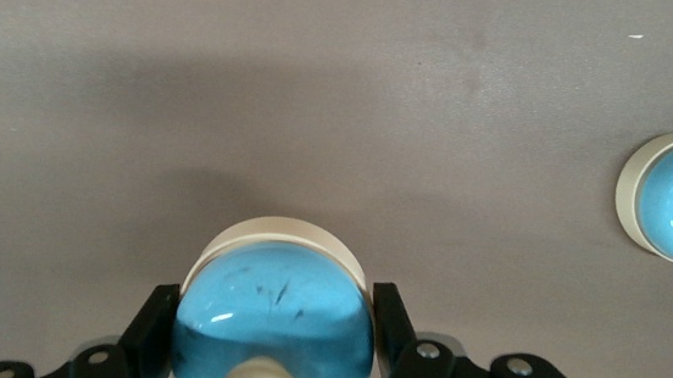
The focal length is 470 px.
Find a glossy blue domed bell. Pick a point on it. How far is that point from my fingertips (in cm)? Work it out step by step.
Where the fingertips would meet: at (275, 302), depth ≈ 16.4 cm
Glossy blue domed bell: at (273, 332), depth ≈ 12.1 cm
Forward = object depth - fingertip depth = 12.1 - 16.4 = -4.3 cm
Right of the fingertips ≈ 0.2 cm
Down from the fingertips ≈ -0.8 cm
Straight-line distance = √(forward² + right² + down²) = √((-4.3)² + 0.2² + (-0.8)²) = 4.4 cm
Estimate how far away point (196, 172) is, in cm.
24.3
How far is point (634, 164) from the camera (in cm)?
22.6
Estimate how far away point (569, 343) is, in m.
0.240
